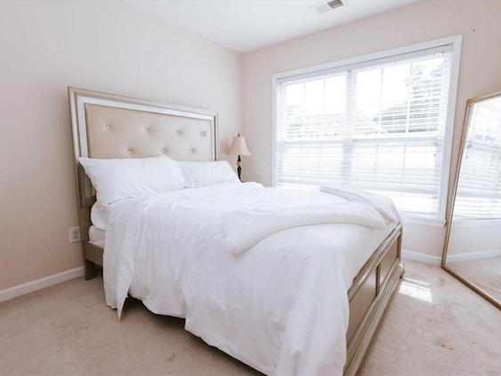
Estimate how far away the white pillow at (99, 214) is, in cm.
202.3
